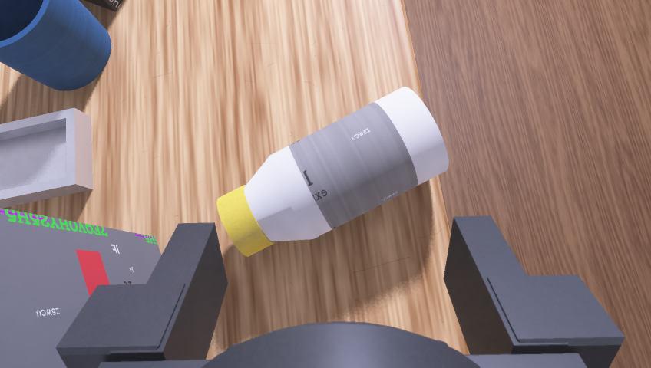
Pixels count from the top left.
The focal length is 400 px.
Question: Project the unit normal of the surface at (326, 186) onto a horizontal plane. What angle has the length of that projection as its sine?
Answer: 22 degrees

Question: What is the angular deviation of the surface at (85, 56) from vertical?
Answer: 3 degrees

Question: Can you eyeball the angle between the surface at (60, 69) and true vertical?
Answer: 2 degrees

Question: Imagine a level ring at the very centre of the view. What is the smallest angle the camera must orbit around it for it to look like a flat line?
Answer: 75 degrees

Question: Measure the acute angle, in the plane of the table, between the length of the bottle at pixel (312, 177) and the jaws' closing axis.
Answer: 25 degrees

